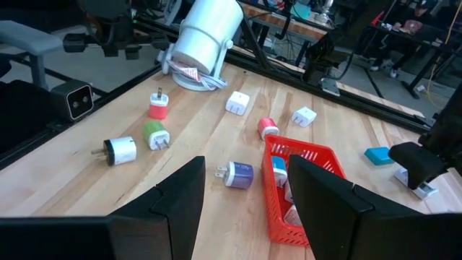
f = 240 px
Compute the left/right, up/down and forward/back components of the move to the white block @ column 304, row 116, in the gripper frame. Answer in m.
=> The gripper should go 0.15 metres to the right, 0.10 metres down and 0.39 metres forward.
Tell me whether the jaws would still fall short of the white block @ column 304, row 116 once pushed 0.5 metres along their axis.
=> no
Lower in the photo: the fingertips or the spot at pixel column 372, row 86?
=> The fingertips are lower in the photo.
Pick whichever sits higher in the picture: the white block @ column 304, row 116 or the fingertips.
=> The white block @ column 304, row 116 is higher in the picture.
